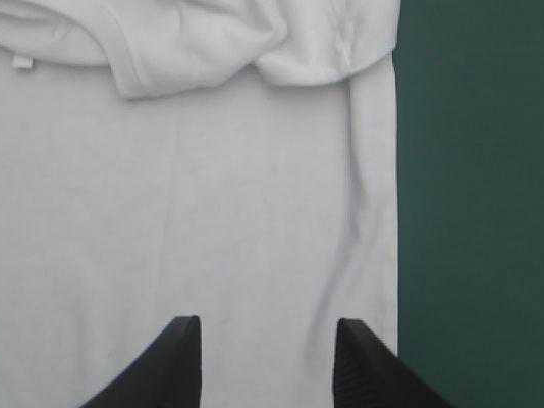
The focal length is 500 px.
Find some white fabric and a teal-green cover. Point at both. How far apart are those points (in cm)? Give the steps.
White fabric: pixel (162, 48), depth ≈ 35.1 cm
Teal-green cover: pixel (492, 71), depth ≈ 32.3 cm
Offset across the image ≈ 21.7 cm
Depth offset = 35.1 − 32.3 = 2.8 cm
Total distance = √(offset across the image² + depth offset²) = √(21.7² + 2.8²) = 21.9 cm
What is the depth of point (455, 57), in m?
0.328
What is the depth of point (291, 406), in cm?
31.6
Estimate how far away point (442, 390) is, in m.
0.306
